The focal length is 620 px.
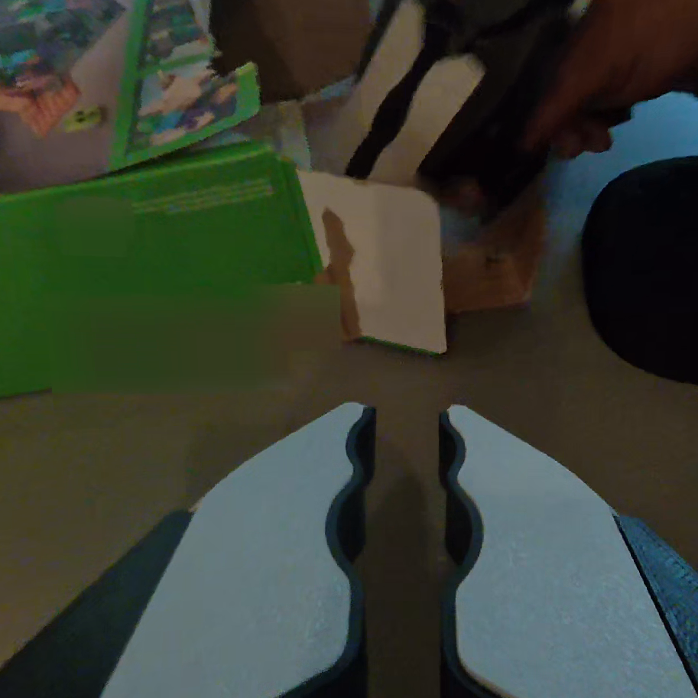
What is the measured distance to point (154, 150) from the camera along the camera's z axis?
0.718 feet

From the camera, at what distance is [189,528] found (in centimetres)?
9.0

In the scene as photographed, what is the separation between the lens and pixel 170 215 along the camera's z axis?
229 millimetres

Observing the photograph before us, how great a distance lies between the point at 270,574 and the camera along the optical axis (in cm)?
8.0

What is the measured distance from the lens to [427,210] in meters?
0.219

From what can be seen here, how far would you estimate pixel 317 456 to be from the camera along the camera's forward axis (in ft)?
0.351

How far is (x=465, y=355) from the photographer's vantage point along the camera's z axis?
0.262 meters

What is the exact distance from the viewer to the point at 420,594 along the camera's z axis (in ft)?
0.646

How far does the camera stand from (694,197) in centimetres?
27.2
